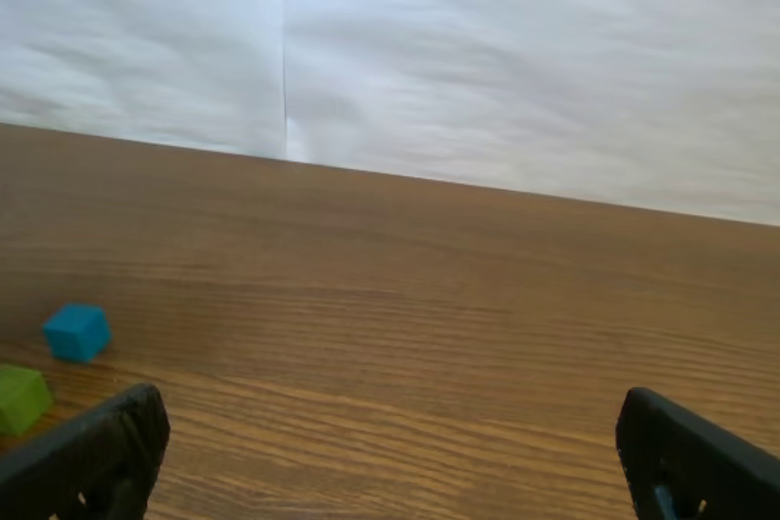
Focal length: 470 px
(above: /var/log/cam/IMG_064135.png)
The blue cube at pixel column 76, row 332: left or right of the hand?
With respect to the fingers, the blue cube at pixel column 76, row 332 is located on the left.

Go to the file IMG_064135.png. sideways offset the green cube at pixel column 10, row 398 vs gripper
To be in line with the green cube at pixel column 10, row 398, the fingertips should slide 0.211 meters to the left.

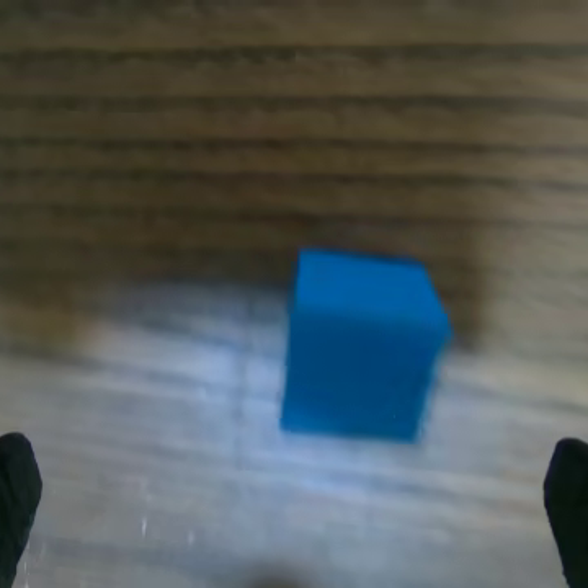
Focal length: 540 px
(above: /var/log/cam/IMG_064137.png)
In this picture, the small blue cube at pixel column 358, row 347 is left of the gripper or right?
From the hand's current position, the small blue cube at pixel column 358, row 347 is to the right.

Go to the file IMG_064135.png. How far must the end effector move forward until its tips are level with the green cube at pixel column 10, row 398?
The fingertips would draw level with the green cube at pixel column 10, row 398 after a forward move of 0.116 meters.

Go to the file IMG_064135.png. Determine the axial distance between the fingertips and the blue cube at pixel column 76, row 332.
Along the gripper's pointing direction, the blue cube at pixel column 76, row 332 lies ahead of the fingertips by 0.176 meters.

